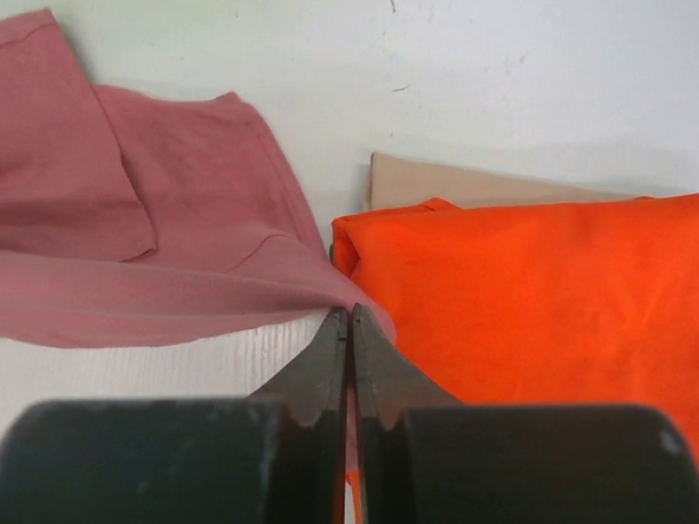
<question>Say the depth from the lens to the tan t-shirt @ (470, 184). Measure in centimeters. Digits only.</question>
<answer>28.7</answer>
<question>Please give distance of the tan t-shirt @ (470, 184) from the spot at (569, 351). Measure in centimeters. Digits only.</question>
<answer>11.3</answer>
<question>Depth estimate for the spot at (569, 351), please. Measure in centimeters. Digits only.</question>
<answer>24.5</answer>
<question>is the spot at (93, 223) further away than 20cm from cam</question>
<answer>Yes.</answer>
